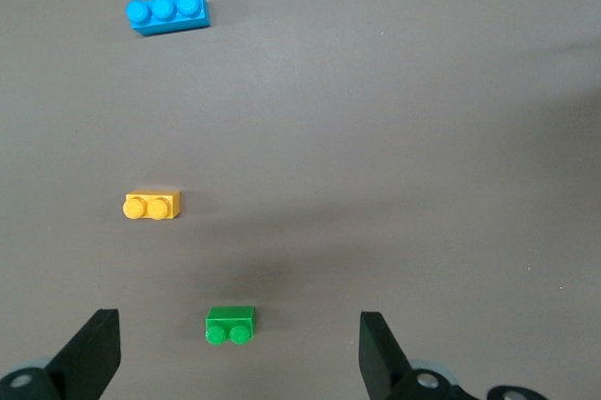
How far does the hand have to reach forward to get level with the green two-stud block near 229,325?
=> 0.365 meters
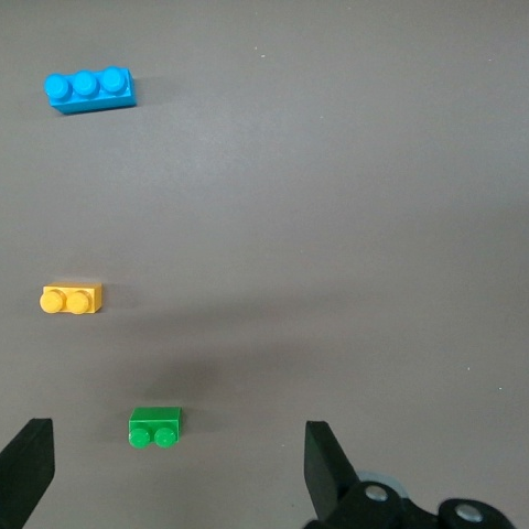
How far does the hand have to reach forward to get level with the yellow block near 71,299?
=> 0.342 meters
